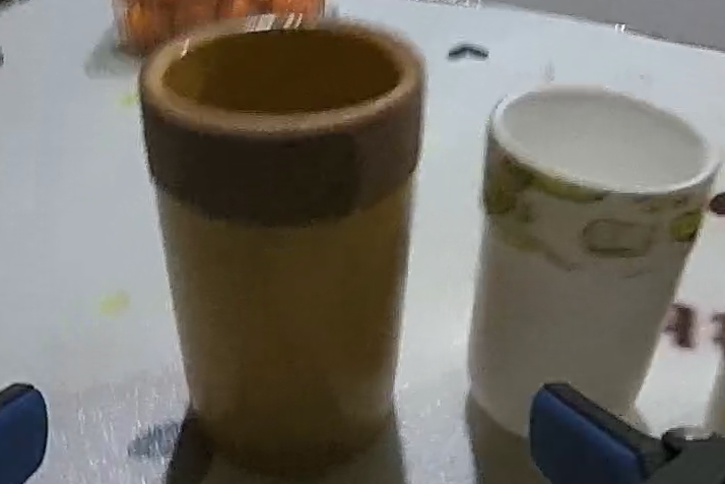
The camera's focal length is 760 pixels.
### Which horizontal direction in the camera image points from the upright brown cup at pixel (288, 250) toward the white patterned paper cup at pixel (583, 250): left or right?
right

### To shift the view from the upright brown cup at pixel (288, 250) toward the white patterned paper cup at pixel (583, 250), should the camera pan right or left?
right

